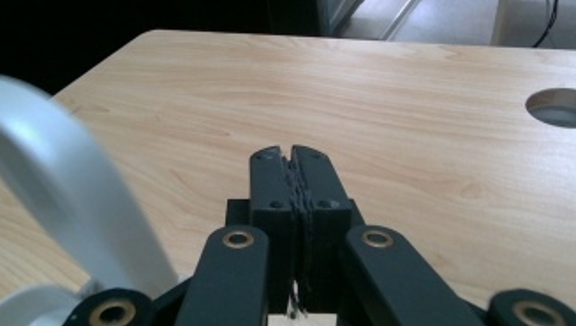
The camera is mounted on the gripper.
Query: Seen from the camera, which is farther off, the point at (483, 18) or the point at (575, 99)? Answer in JSON.
Result: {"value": "point at (483, 18)"}
Query: Which sits further from the lens, the point at (169, 312) or the point at (243, 48)? Answer in JSON.
Result: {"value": "point at (243, 48)"}
Query: Relative to the camera, is the point at (169, 103) farther off than the point at (127, 175)? Answer in JSON.
Result: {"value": true}
Query: I'd like the distance from the camera to the point at (171, 124). In cm, please. Answer in JSON.
Result: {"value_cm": 38.6}
